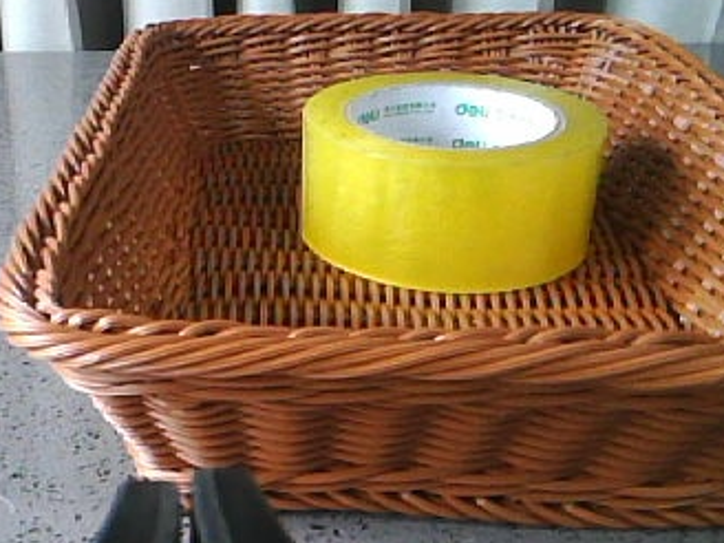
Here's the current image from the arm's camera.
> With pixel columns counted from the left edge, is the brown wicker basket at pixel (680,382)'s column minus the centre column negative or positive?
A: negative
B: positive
B
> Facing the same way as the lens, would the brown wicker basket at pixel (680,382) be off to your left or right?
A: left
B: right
B
